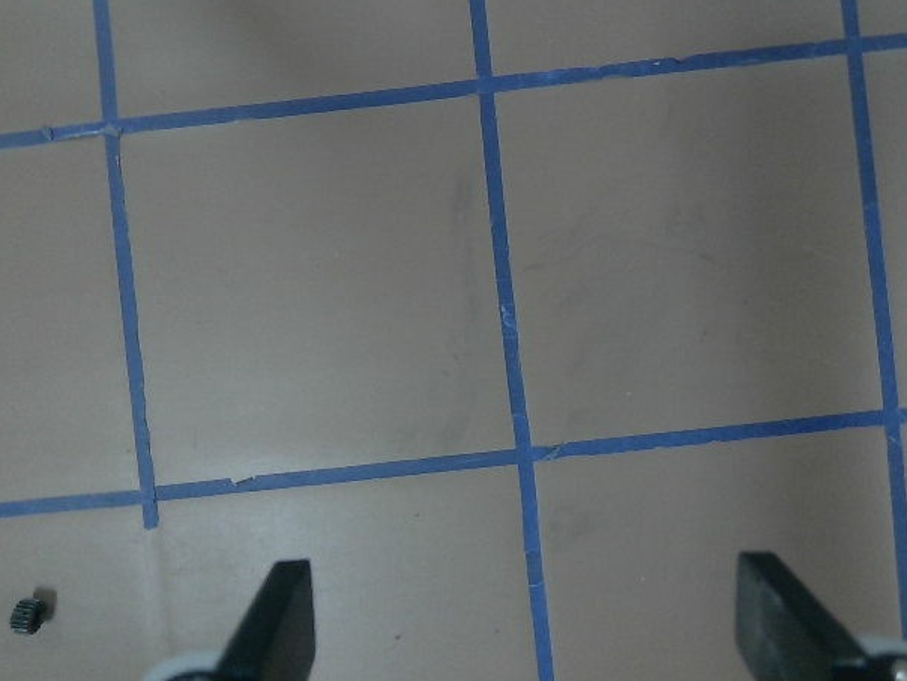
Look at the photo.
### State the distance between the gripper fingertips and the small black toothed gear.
43.3 cm.

